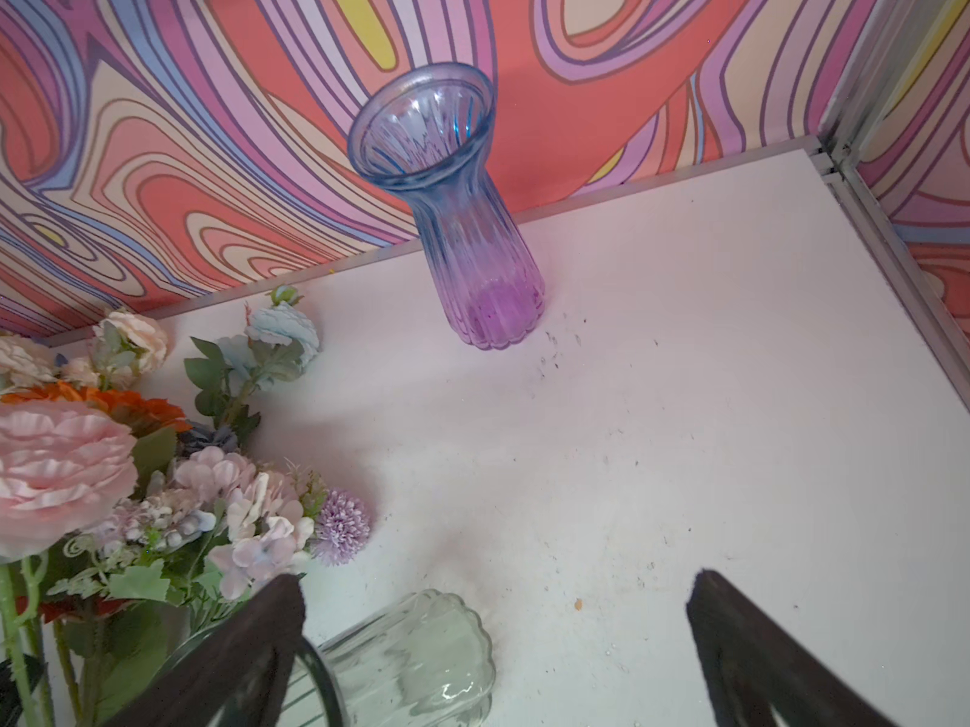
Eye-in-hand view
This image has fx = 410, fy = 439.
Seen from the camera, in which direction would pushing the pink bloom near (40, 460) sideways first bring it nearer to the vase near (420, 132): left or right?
right

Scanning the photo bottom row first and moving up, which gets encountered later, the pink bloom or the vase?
the vase

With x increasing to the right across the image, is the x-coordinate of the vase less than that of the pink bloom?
no

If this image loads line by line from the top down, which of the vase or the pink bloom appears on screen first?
the vase

